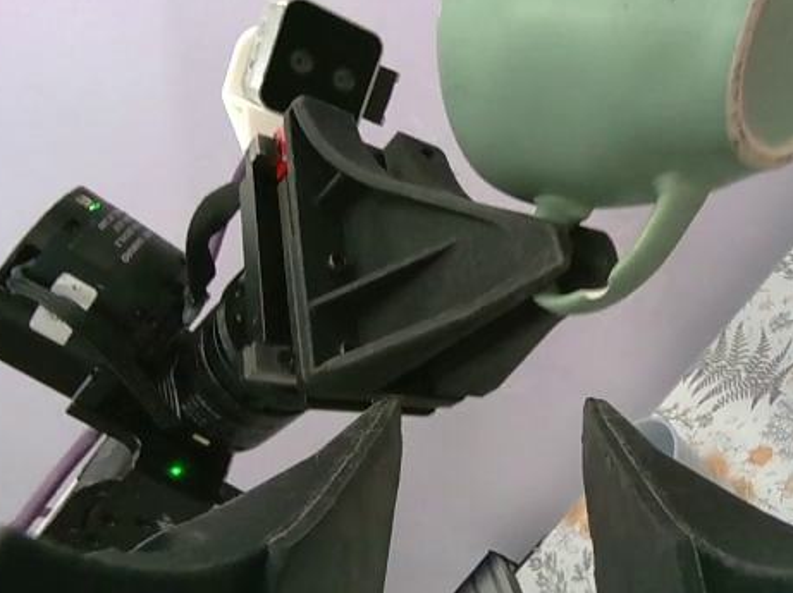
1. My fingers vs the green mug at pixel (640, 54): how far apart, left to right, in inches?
Right: 1.0 inches
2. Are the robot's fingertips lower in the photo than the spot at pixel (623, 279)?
Yes
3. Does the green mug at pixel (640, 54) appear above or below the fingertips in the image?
Above
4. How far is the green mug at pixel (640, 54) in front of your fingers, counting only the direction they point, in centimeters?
Roughly 3.0 centimeters
